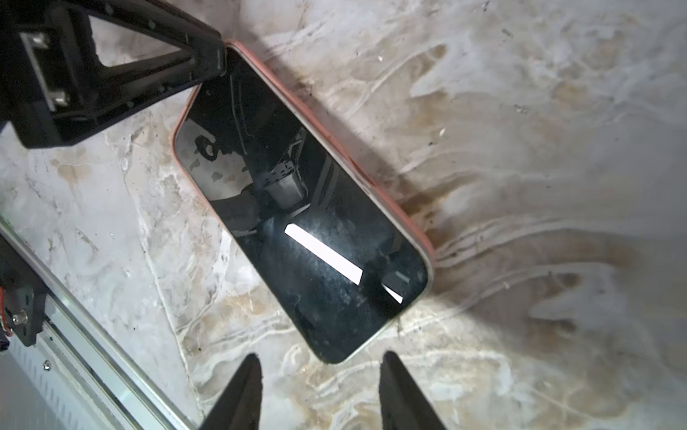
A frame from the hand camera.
The point at (332, 262) vs the point at (191, 246): is the first one nearer the camera? Reply YES or NO.
YES
What distance is the point at (481, 107) from the camera at? In centimeters, please. Tell me briefly.
Somewhere near 11.8 centimetres.
From the camera, how far is the point at (315, 231)? In centimeters, please. Tell me briefly.
It's roughly 13.4 centimetres from the lens.
When you look at this picture and think about how far things are from the camera, which would you say is nearer, the point at (278, 429) or the point at (336, 144)? Tell me briefly.
The point at (336, 144), I think.
What's the camera's distance to the point at (55, 420)? In centimeters, please. Tell me briefly.
It's roughly 29.3 centimetres from the lens.
